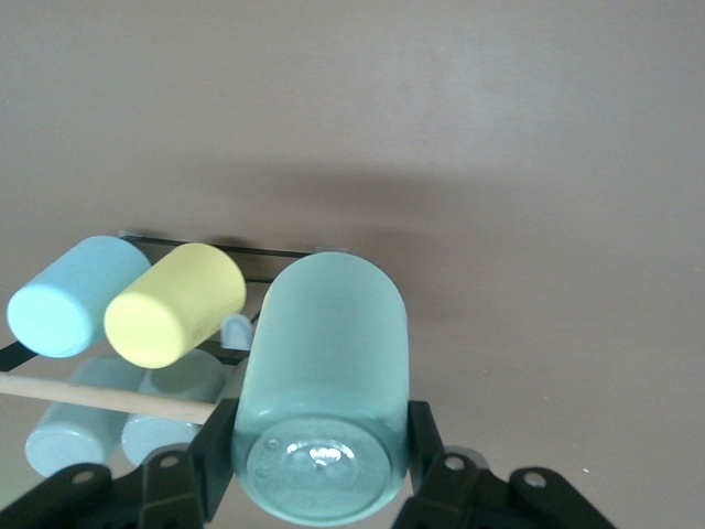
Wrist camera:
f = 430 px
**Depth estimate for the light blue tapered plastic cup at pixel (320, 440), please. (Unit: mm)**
Approx. 123 mm.

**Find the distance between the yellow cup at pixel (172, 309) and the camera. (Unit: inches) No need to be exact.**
Approx. 11 in.

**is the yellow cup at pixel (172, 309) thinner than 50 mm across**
No.

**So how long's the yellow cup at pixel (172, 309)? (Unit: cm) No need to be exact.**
Approx. 10 cm.

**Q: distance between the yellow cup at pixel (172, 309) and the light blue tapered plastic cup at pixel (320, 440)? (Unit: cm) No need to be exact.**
Approx. 19 cm.

